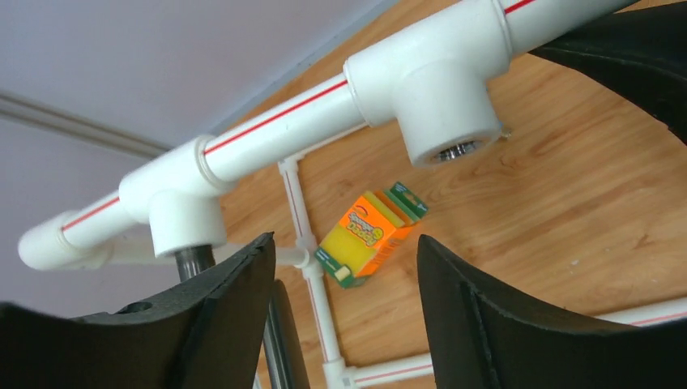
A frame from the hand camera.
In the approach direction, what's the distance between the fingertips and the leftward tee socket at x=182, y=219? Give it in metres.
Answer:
0.025m ahead.
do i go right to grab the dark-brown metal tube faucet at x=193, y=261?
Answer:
No
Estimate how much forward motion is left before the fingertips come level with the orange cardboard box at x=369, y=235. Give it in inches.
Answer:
Roughly 7.2in ahead of the tips.
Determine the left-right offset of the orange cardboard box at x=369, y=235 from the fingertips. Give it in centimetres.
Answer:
Estimate: 2.7cm to the right.
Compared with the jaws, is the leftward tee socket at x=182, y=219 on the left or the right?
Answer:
Looks like left.
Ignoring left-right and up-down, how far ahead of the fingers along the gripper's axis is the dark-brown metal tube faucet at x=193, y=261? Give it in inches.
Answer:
The dark-brown metal tube faucet at x=193, y=261: 0.4in.
